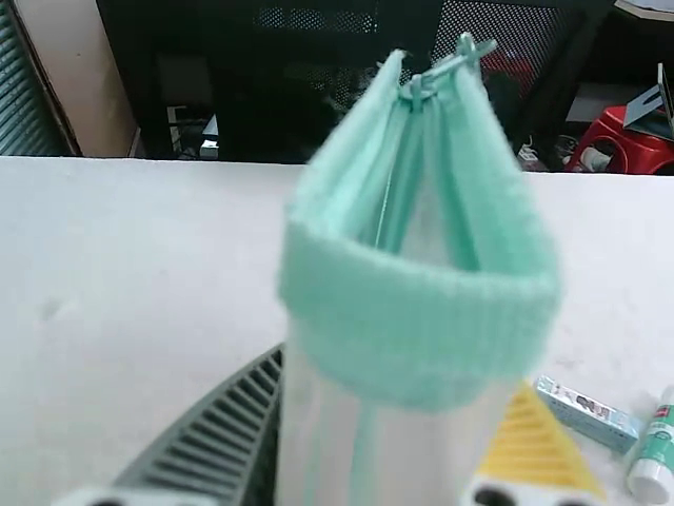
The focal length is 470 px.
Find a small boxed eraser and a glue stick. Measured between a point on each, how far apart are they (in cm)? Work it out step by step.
Small boxed eraser: at (585, 414), depth ≈ 27.0 cm
Glue stick: at (653, 456), depth ≈ 25.0 cm
Difference across the image ≈ 3.1 cm
Depth difference = 27.0 - 25.0 = 2.0 cm
Straight-line distance = √(difference across the image² + depth difference²) = √(3.1² + 2.0²) = 3.7 cm
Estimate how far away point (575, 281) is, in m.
0.380
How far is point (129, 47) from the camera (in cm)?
120.6
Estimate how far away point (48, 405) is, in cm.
26.1
